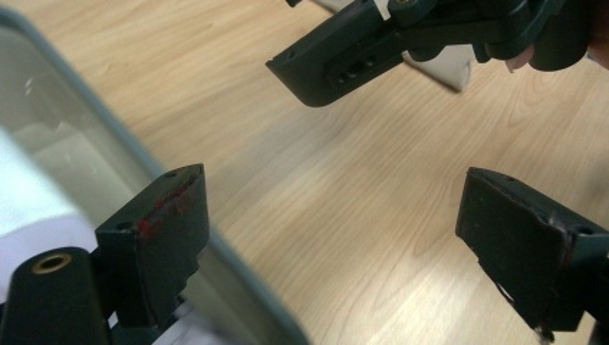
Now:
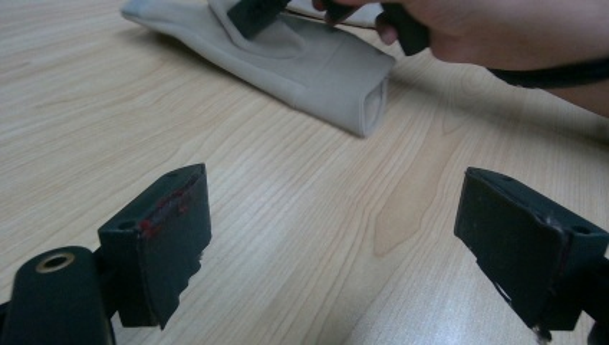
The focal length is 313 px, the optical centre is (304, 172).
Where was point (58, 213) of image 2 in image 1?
[267, 149]
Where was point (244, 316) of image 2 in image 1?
[378, 225]
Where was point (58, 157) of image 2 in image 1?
[255, 110]
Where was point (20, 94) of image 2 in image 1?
[216, 54]
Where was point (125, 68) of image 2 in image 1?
[277, 36]
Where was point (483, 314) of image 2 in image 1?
hidden
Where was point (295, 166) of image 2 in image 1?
[402, 137]
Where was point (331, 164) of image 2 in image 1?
[426, 139]
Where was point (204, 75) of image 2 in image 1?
hidden
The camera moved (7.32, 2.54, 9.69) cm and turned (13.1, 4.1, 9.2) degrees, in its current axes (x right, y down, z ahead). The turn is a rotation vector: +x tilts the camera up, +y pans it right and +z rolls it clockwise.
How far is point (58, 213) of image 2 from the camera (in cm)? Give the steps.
Same point in image 1: (267, 149)
Lens distortion: small
Corrected for the turn = (267, 149) rotated by (-13.1, -4.1, -9.2) degrees = (246, 229)
Parallax in x = 246 - 58 = 188 px
Pixels from centre = 246 - 304 = -58 px
Depth = (focal length * move right - pixels from centre * move ahead) / parallax = (313 * 7.32 - (-58) * 9.69) / 188 = (2291.16 - (-562.02)) / 188 = 2853.18 / 188 = 15.2 cm
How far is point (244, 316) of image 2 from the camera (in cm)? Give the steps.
Same point in image 1: (378, 225)
Lens distortion: small
Corrected for the turn = (378, 225) rotated by (-13.1, -4.1, -9.2) degrees = (372, 289)
Parallax in x = 372 - 244 = 128 px
Pixels from centre = 372 - 304 = 68 px
Depth = (focal length * move right - pixels from centre * move ahead) / parallax = (313 * 7.32 - 68 * 9.69) / 128 = (2291.16 - 658.92) / 128 = 1632.24 / 128 = 12.8 cm
